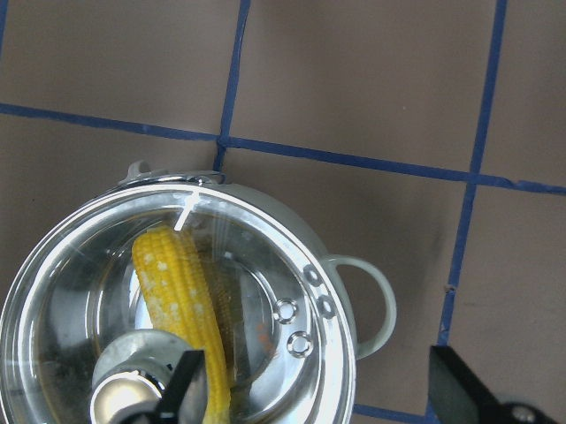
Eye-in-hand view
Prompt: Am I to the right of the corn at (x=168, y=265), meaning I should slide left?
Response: yes

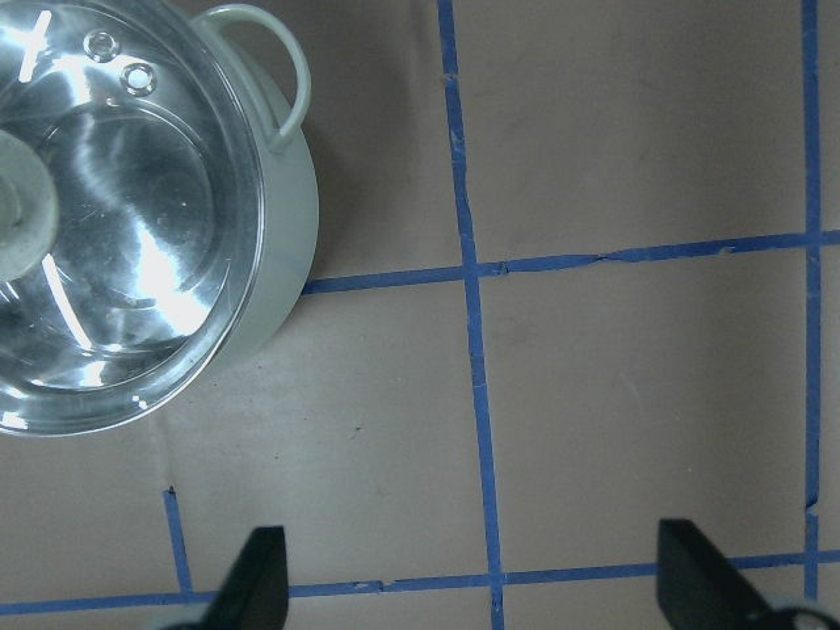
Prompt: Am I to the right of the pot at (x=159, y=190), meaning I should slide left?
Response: yes

